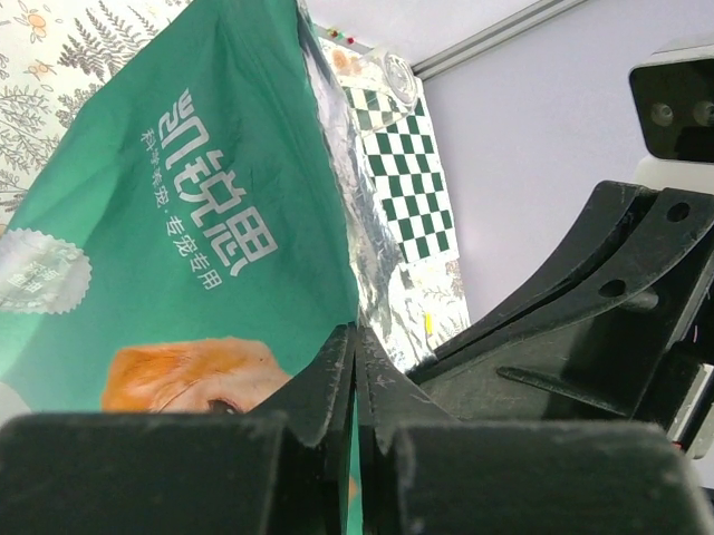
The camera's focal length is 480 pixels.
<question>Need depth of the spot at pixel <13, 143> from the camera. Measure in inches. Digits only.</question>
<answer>15.4</answer>
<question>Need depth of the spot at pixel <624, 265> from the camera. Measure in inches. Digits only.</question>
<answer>6.1</answer>
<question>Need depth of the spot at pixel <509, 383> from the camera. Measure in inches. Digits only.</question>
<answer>6.1</answer>
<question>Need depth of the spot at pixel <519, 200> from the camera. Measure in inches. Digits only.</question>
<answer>35.1</answer>
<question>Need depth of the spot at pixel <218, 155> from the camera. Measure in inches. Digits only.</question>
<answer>6.4</answer>
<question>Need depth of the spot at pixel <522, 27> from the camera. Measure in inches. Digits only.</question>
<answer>33.1</answer>
